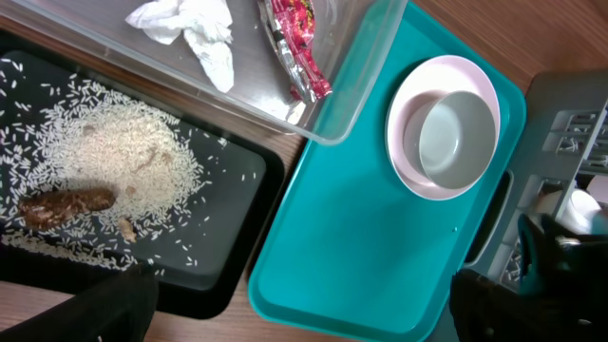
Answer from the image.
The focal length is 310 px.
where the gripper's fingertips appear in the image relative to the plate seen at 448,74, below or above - below
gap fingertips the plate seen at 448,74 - 39 cm
